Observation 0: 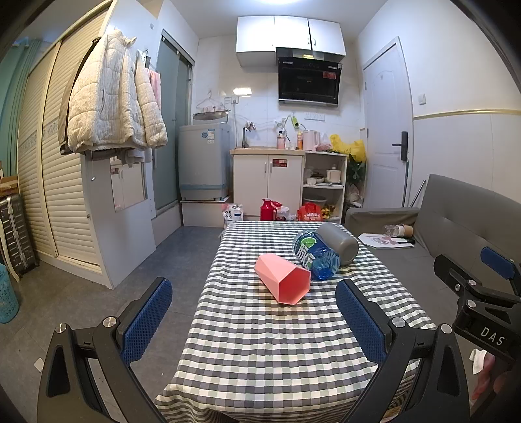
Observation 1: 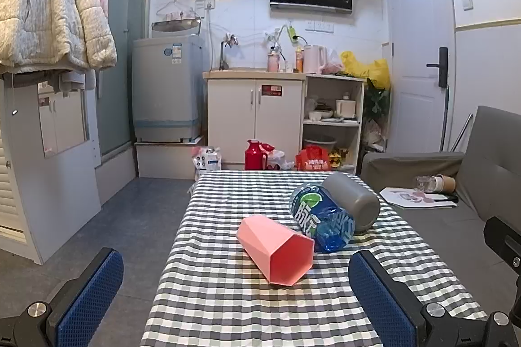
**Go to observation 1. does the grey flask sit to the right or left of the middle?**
Right

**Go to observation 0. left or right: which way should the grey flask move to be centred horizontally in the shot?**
Left

